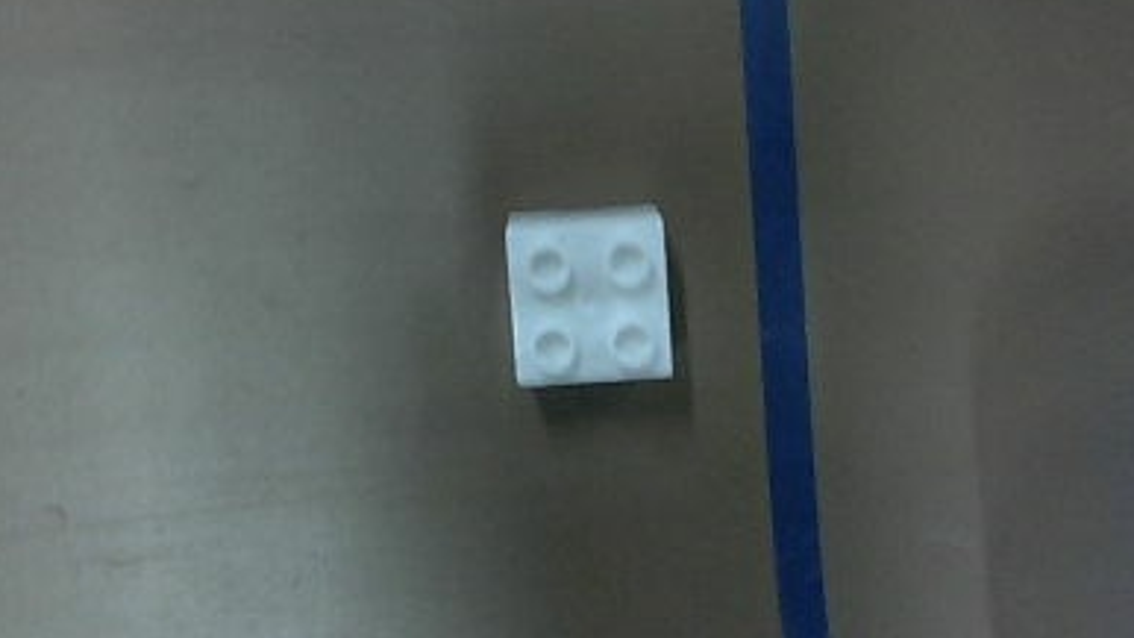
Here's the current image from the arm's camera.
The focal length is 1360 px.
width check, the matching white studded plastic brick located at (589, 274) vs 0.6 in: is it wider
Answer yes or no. yes
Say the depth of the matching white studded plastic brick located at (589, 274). 277 mm
